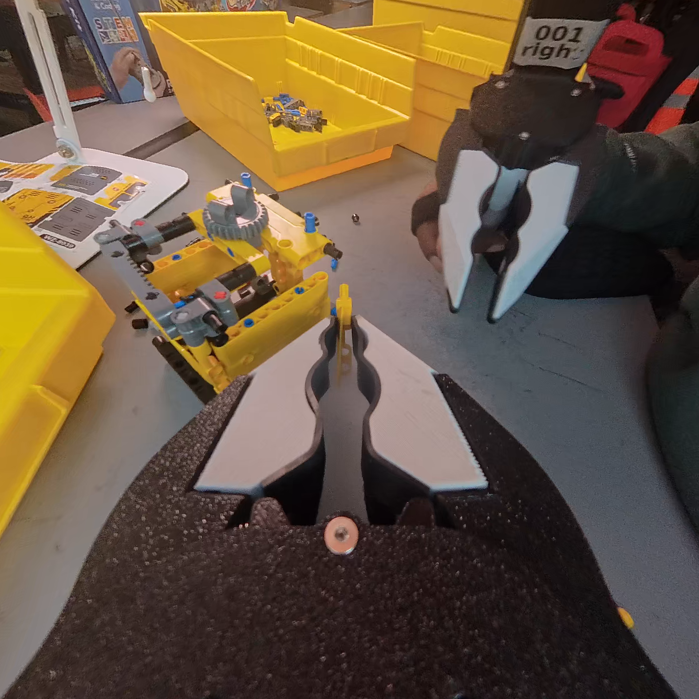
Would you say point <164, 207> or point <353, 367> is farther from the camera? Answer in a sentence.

I'd go with point <164, 207>.

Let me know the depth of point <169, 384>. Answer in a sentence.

It's roughly 7.7 in from the lens.

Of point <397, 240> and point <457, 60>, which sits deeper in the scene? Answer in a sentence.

Point <457, 60> is further.

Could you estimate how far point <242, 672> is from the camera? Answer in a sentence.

Its depth is about 1.5 in.

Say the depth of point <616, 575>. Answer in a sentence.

I'd estimate 6.0 in.

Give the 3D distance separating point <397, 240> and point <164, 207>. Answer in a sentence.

The distance is about 9.8 in.

